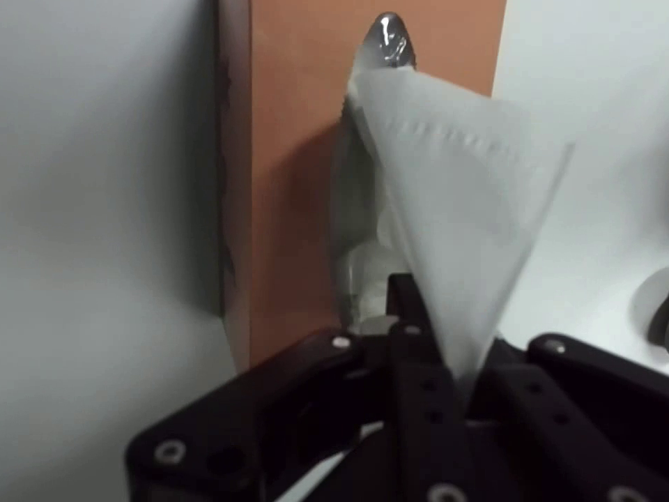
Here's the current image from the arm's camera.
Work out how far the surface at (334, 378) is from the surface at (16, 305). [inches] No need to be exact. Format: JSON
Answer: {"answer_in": 11}
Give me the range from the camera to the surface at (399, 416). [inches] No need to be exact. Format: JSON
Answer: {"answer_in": 4}
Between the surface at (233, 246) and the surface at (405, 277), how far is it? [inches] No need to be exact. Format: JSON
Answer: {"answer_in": 6}
